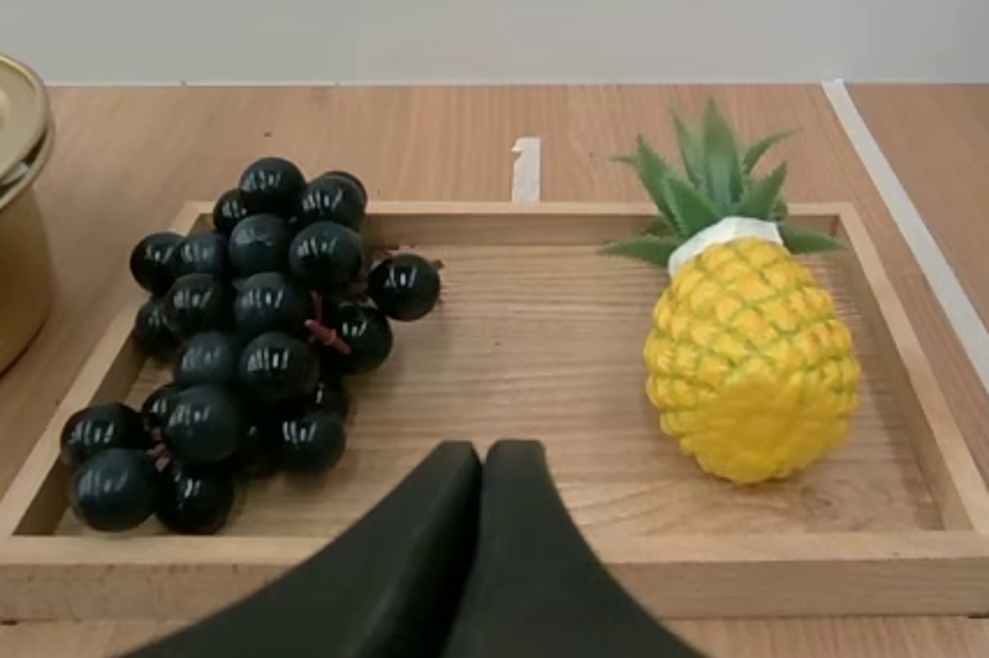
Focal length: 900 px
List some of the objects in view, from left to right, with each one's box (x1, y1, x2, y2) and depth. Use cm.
- black grape bunch: [60, 158, 440, 535], 25.0 cm
- yellow toy pineapple: [605, 102, 859, 484], 22.6 cm

